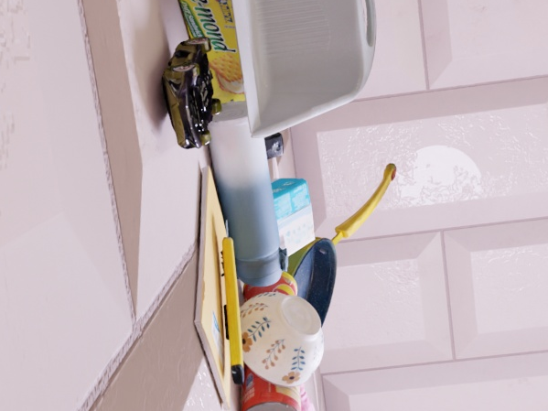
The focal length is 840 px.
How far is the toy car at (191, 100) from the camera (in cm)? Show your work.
Edge pixels: (180, 42), (201, 147)
True size across the view ≈ 9.2 cm
Size in pixels = √((201 - 180)² + (147 - 42)²) = 107 px
Depth = focal length × true size / size in pixels = 840 × 9.2 / 107 = 72.2 cm
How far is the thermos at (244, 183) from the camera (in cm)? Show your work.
Edge pixels: (230, 102), (263, 286)
True size across the view ≈ 21.7 cm
Size in pixels = √((263 - 230)² + (286 - 102)²) = 187 px
Depth = focal length × true size / size in pixels = 840 × 21.7 / 187 = 97.5 cm
